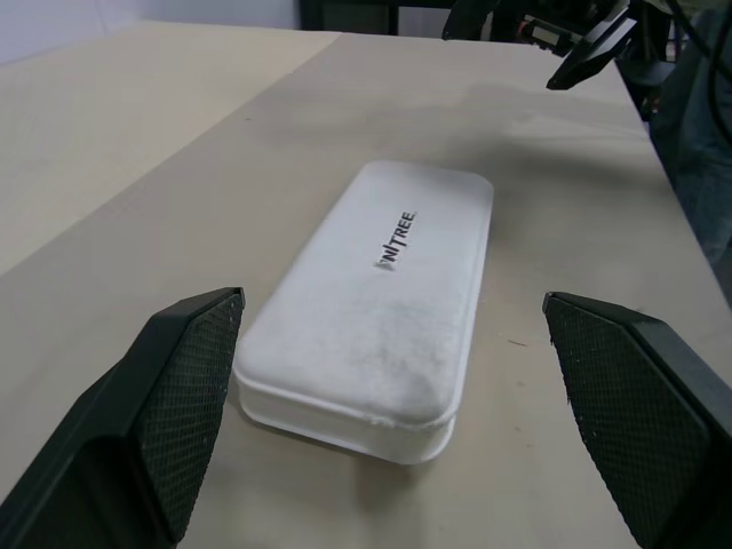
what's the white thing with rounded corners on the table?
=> it looks like a closed white case or box with a lid.
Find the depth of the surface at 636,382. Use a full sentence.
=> Seen from the camera, the surface at 636,382 lies at a depth of 70mm.
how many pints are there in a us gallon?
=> there are 8 pints in a us gallon.
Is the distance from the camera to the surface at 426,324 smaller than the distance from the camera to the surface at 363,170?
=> yes
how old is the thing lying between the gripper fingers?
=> can't tell from a photo
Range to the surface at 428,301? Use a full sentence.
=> From the viewpoint of this photo, the surface at 428,301 is 187mm away.
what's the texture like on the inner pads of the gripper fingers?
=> they have a fine, grid-like texture all over.
